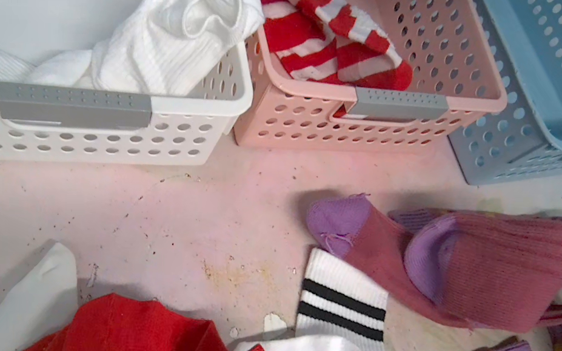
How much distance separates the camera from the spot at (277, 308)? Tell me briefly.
30.0 centimeters, roughly.
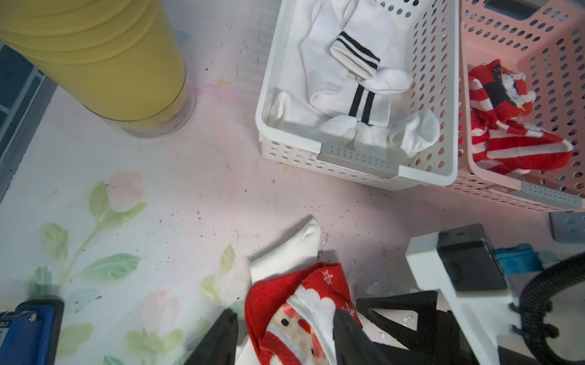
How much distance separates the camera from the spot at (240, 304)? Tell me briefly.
23.1 centimeters, roughly.
